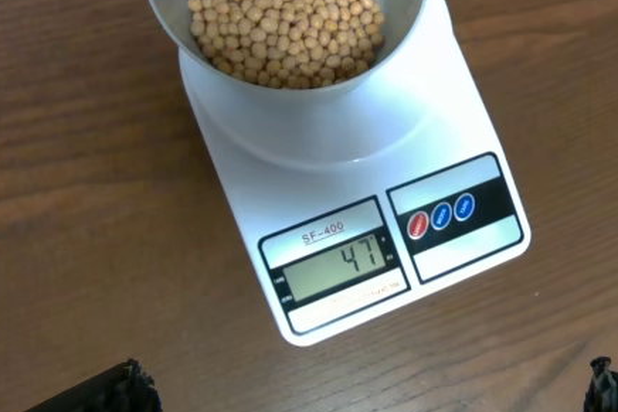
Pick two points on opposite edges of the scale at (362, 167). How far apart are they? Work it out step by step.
Physical size ≈ 15.0 cm
Edges: (216, 166), (467, 69)
Apparent size = √((467 - 216)² + (166 - 69)²) = 269 px
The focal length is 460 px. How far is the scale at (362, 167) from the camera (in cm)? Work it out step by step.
Depth = focal length × physical size / apparent size = 460 × 15.0 / 269 = 25.7 cm
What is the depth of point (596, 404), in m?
0.096
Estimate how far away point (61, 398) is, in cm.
7.5
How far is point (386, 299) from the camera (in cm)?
25.1
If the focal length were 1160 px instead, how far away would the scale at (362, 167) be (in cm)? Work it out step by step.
Depth = focal length × physical size / apparent size = 1160 × 15.0 / 269 = 64.7 cm
